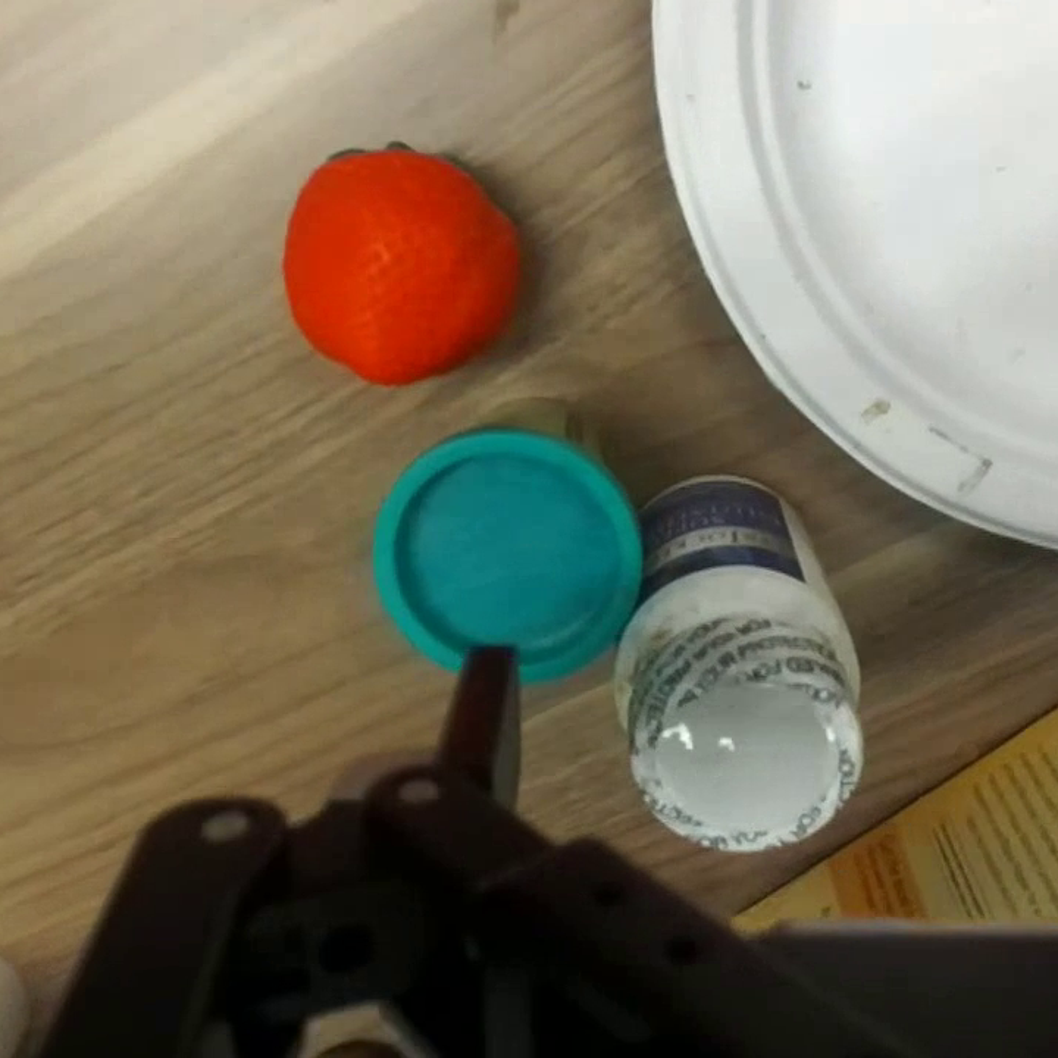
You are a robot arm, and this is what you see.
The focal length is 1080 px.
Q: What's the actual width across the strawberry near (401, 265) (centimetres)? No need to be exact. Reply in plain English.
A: The physical width of the strawberry near (401, 265) comes out to 5cm.
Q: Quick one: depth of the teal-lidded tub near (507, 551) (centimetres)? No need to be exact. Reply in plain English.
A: The teal-lidded tub near (507, 551) appears at a camera distance of 21cm.
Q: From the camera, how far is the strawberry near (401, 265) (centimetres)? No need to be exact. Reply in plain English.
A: The strawberry near (401, 265) is at a depth of 19cm.
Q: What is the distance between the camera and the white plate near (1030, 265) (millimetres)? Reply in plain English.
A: The white plate near (1030, 265) has a depth from the camera of 230mm.
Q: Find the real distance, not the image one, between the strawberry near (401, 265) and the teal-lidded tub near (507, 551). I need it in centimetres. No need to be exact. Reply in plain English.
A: From the strawberry near (401, 265) to the teal-lidded tub near (507, 551) it is 6cm.
